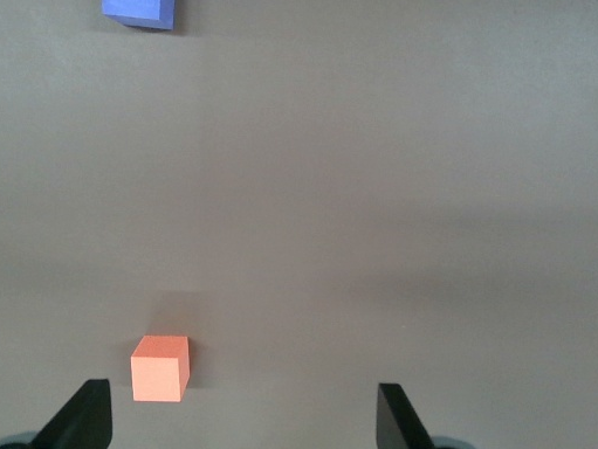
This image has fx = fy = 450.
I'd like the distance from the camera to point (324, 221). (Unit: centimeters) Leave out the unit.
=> 57.9
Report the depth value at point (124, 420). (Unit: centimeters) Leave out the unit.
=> 64.0
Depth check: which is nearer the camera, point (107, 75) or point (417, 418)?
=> point (417, 418)
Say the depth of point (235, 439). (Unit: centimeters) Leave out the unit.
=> 65.4
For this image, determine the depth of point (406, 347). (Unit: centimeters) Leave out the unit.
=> 62.7
